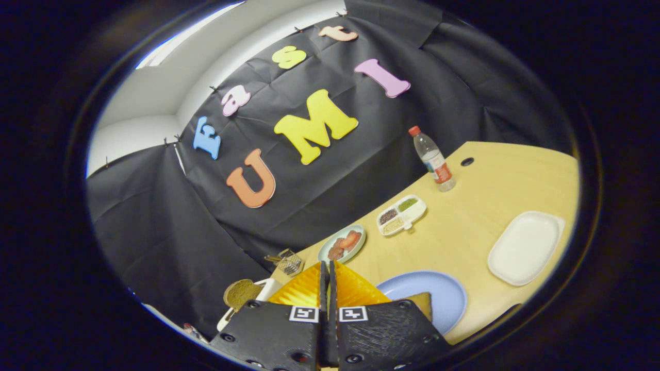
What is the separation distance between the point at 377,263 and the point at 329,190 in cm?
52.1

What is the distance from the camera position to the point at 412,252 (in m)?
0.33

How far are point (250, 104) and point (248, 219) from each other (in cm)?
80.1

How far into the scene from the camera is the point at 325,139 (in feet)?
2.63

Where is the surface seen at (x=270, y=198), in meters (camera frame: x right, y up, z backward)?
(-0.356, -0.064, -0.879)

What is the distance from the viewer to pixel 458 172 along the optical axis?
1.548 ft

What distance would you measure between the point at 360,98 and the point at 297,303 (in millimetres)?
893

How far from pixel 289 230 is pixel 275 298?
86.8cm

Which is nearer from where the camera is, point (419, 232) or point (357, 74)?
point (419, 232)

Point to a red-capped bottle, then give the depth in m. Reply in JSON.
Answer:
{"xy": [433, 159], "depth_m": 0.412}

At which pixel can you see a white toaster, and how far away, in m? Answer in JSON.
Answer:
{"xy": [263, 291], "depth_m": 0.228}

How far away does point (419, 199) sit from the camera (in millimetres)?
506

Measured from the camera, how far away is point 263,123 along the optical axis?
0.80 m

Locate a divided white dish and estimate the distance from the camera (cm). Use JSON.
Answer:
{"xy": [402, 215], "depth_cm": 49.0}

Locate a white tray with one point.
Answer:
[525, 247]

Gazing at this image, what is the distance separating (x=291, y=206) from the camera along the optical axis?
0.88 meters

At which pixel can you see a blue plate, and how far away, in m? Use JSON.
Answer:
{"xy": [439, 293], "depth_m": 0.168}

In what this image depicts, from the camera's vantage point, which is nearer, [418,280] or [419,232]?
[418,280]

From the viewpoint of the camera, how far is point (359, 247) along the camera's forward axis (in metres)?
0.48

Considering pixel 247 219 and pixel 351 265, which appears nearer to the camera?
pixel 351 265

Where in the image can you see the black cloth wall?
(154, 216)

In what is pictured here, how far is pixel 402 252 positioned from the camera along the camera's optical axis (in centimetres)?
35.7

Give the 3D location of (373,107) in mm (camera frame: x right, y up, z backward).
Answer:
(192, 459, -716)
